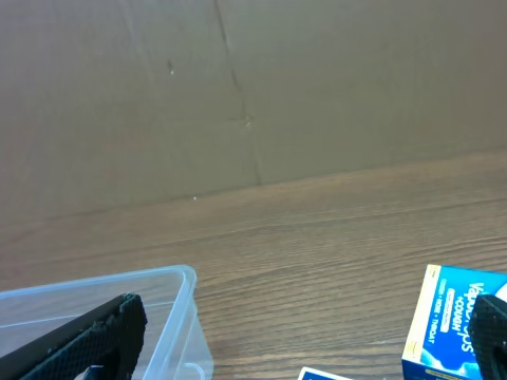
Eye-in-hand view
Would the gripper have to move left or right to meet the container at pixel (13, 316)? left
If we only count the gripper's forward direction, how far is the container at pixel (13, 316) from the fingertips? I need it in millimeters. 150
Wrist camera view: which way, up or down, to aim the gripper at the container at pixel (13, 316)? down
